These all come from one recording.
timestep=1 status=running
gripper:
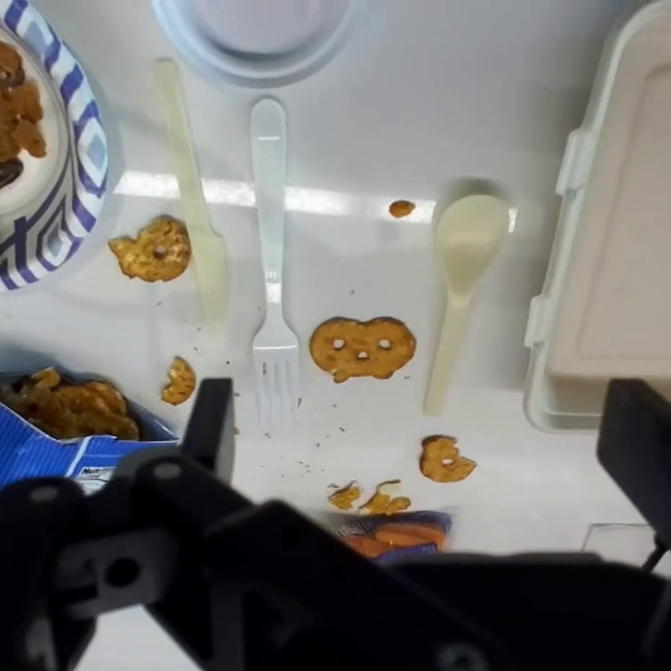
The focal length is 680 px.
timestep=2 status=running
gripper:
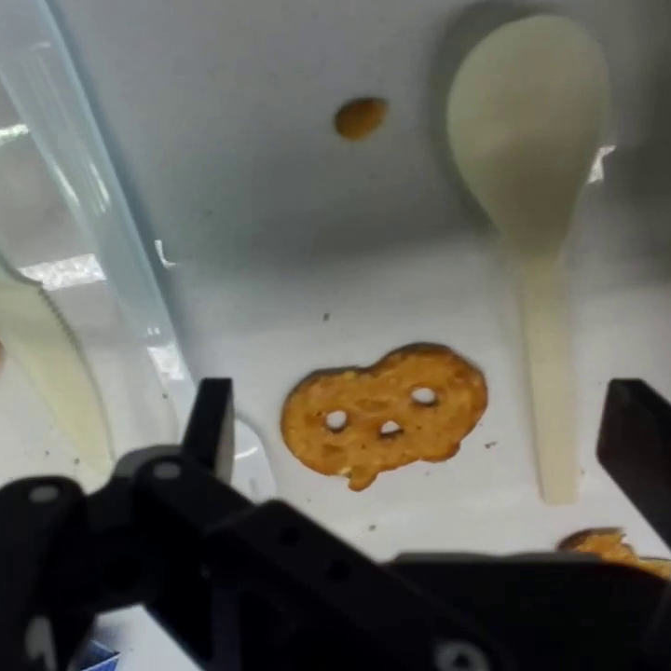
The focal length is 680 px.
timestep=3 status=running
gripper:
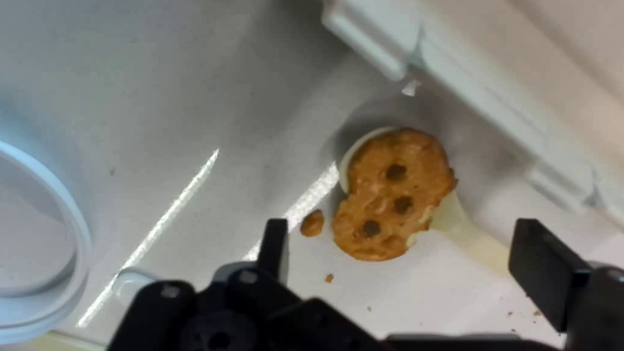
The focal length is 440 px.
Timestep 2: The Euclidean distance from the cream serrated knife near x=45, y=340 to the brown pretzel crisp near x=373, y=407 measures 0.096 m.
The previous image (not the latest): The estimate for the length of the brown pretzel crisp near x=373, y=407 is 0.061 m.
